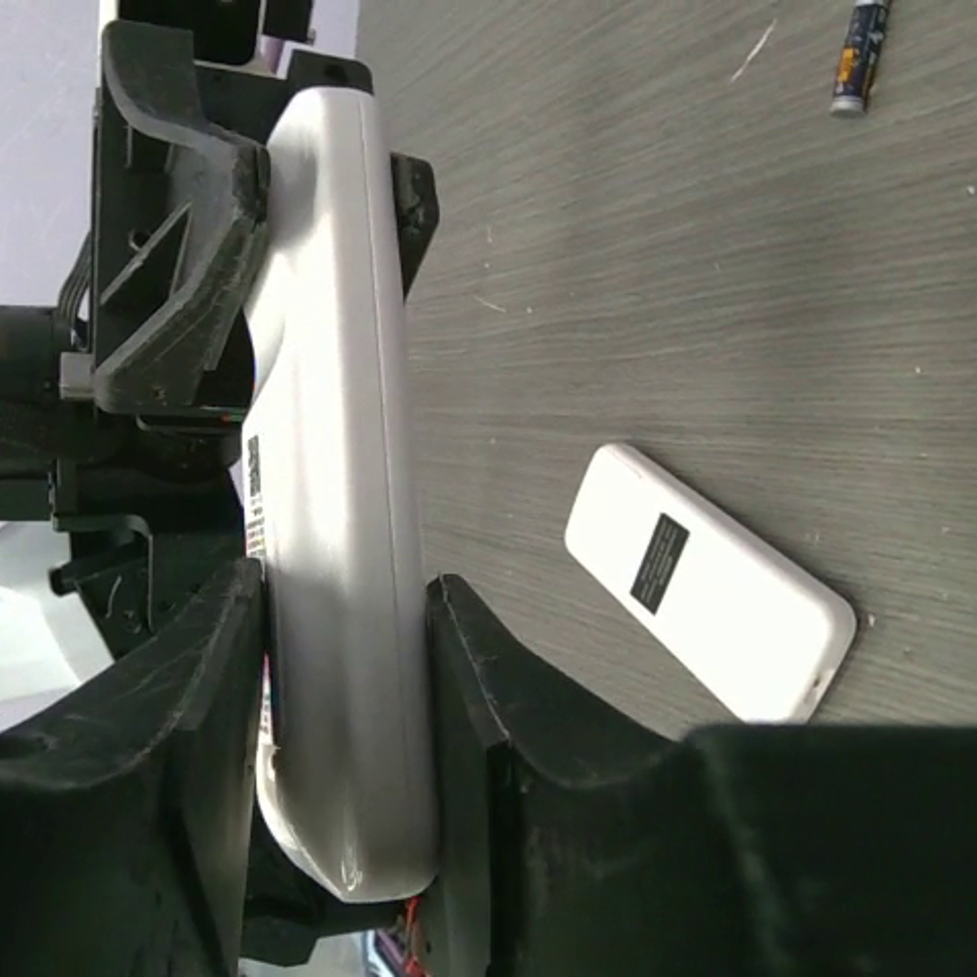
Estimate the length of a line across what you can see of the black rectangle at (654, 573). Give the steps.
True size ≈ 3.5 cm
Edge pixels: (643, 603), (675, 522)
Size in the image = √((675 − 643)² + (603 − 522)²) = 87 px
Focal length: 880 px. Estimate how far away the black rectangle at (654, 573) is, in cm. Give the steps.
Distance = focal length × true size ÷ size in the image = 880 × 3.5 ÷ 87 = 35.4 cm
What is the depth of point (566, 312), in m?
0.430
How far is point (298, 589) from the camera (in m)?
0.131
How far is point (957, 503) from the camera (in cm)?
25.2
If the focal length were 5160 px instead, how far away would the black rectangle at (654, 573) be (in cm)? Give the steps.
Distance = focal length × true size ÷ size in the image = 5160 × 3.5 ÷ 87 = 207.6 cm
